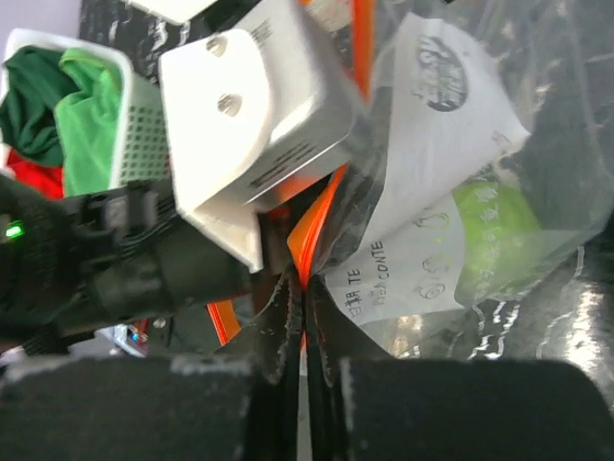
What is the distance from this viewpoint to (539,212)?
0.30 metres

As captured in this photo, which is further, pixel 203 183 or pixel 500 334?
pixel 500 334

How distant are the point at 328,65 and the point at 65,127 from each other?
0.51 meters

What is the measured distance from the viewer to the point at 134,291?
0.546ft

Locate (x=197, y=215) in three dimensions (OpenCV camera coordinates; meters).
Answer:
(-0.033, -0.004, 0.130)

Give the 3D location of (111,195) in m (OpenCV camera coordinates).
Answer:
(-0.081, -0.014, 0.177)

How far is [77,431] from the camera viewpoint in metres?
0.03

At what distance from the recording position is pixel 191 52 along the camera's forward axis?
11.1cm

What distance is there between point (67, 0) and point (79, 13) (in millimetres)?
51

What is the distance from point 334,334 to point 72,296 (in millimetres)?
123

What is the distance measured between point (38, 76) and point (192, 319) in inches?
13.97

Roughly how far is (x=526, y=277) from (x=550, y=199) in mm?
60

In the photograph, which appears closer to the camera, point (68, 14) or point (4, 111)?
point (4, 111)

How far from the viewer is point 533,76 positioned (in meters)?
0.29

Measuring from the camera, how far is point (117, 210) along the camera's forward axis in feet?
0.56

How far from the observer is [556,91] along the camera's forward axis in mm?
288

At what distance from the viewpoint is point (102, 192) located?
0.589 ft

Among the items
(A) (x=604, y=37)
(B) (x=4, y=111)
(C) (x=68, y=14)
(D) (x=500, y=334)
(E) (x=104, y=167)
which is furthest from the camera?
(C) (x=68, y=14)

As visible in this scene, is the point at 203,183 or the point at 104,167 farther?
the point at 104,167

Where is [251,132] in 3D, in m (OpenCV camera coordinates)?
(-0.013, -0.024, 0.103)

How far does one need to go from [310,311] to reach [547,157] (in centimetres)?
26.1

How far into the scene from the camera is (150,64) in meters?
0.59

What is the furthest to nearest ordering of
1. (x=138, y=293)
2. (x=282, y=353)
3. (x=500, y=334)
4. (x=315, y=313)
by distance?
(x=500, y=334) → (x=138, y=293) → (x=315, y=313) → (x=282, y=353)
